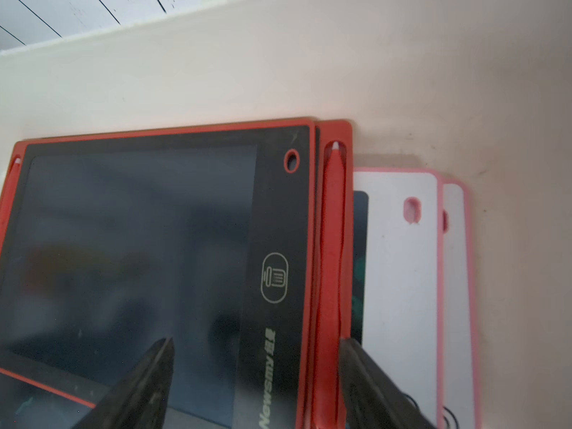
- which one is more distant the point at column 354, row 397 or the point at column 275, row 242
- The point at column 275, row 242
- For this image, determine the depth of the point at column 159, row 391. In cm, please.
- Roughly 7.4 centimeters
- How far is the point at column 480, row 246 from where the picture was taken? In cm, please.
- Roughly 11.8 centimeters
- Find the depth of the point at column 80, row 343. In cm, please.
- Roughly 11.9 centimeters
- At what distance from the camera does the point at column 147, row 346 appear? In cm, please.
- Roughly 11.4 centimeters
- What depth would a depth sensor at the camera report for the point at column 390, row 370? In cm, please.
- Roughly 10.2 centimeters
